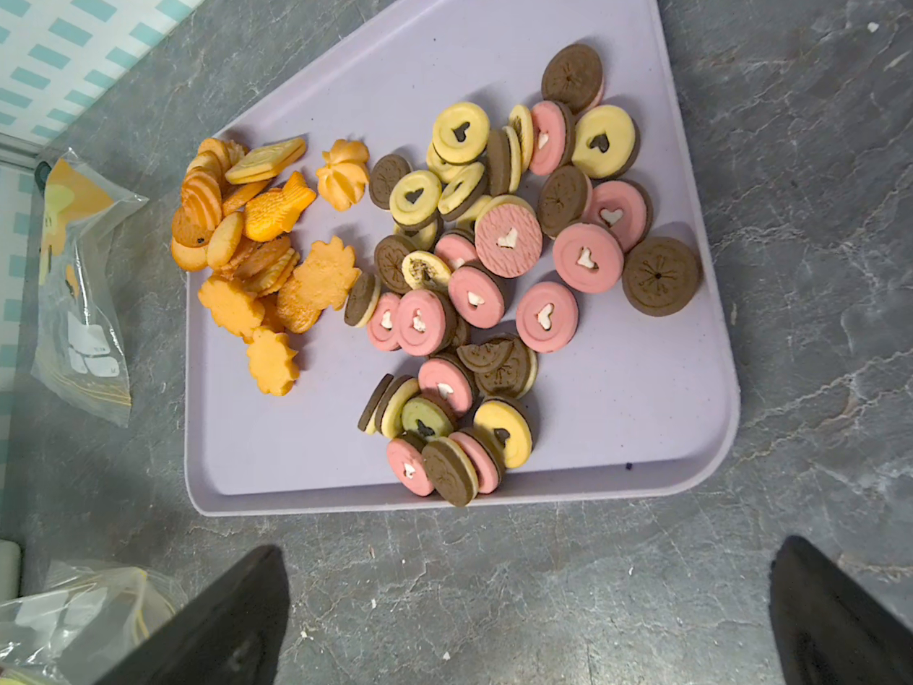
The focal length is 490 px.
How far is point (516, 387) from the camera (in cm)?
22.5
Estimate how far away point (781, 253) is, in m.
0.187
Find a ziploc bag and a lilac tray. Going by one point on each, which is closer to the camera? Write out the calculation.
Ziploc bag: pixel (78, 364), depth ≈ 44.2 cm
Lilac tray: pixel (636, 394), depth ≈ 20.6 cm
Compare the depths: 20.6 < 44.2
Closer: lilac tray
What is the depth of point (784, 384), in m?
0.181
